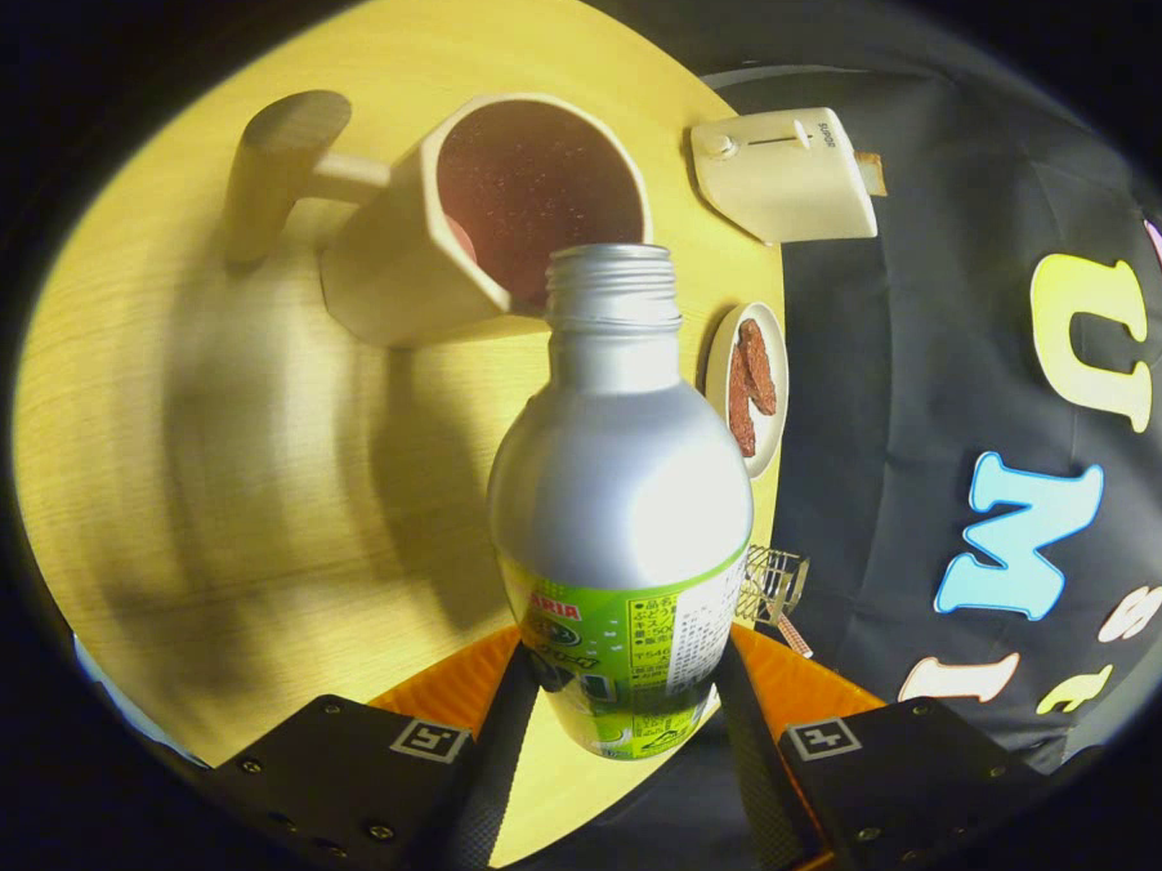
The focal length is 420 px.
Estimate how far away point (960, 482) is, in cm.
52.3
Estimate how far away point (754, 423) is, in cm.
49.5
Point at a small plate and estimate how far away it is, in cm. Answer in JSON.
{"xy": [716, 376], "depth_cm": 40.3}
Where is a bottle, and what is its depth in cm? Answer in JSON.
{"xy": [620, 499], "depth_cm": 7.6}
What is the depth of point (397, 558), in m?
0.20
